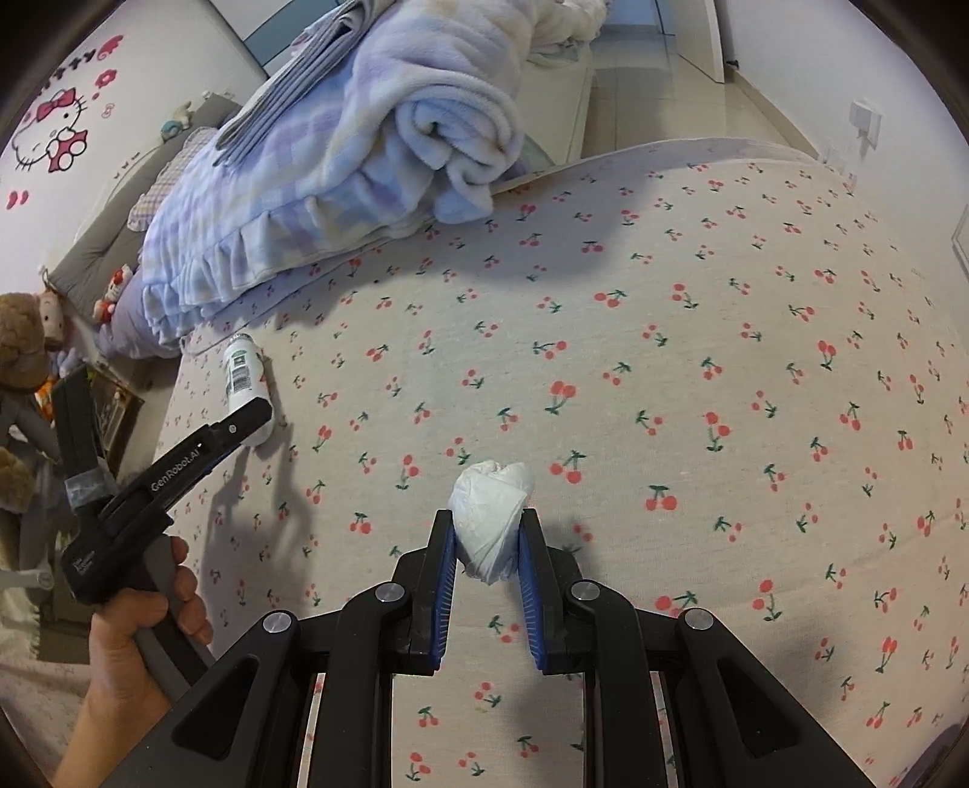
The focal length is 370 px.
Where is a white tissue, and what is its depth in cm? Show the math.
Pixel: (489, 496)
Edges: (452, 511), (518, 526)
Size in pixels = √((518 − 452)² + (526 − 511)²) = 68 px
True size ≈ 2.0 cm
Depth = focal length × true size / size in pixels = 370 × 2.0 / 68 = 10.9 cm
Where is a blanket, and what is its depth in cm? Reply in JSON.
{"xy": [409, 132], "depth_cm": 14.9}
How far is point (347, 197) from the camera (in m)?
0.211
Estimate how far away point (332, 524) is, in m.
0.195
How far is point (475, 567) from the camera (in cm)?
10.8
